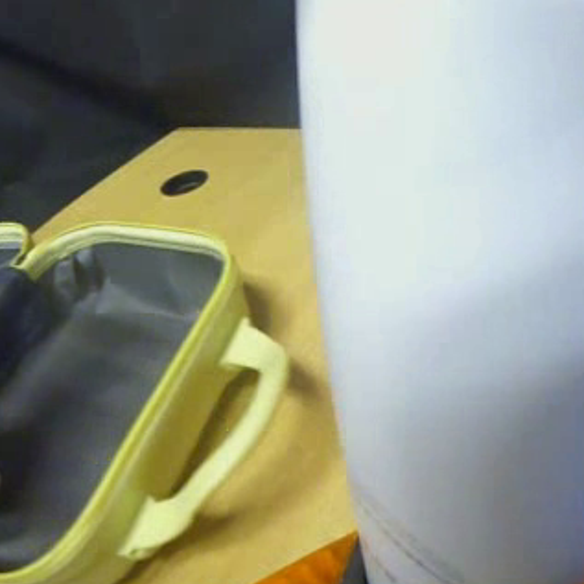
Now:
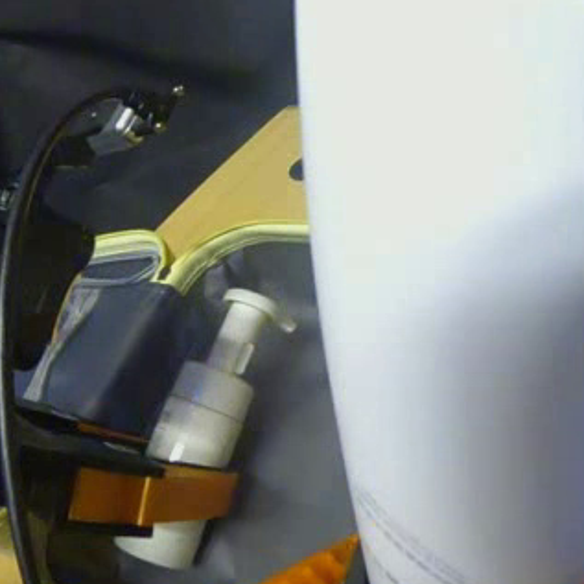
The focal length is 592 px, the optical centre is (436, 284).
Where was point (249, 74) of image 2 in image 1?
[148, 93]
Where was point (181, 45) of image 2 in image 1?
[90, 60]
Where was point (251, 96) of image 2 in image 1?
[150, 116]
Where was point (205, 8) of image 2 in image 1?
[112, 27]
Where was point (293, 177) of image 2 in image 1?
[161, 193]
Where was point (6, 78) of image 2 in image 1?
out of view
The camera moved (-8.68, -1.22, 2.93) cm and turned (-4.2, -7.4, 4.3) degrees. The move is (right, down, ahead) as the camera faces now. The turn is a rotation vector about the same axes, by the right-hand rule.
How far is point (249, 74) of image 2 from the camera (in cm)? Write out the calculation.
Match in image 1: (148, 93)
Lens distortion: too large to triangulate
Depth ~ 72.5 cm
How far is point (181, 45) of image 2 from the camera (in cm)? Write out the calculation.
Match in image 1: (90, 60)
Lens distortion: too large to triangulate
Depth ~ 69.9 cm
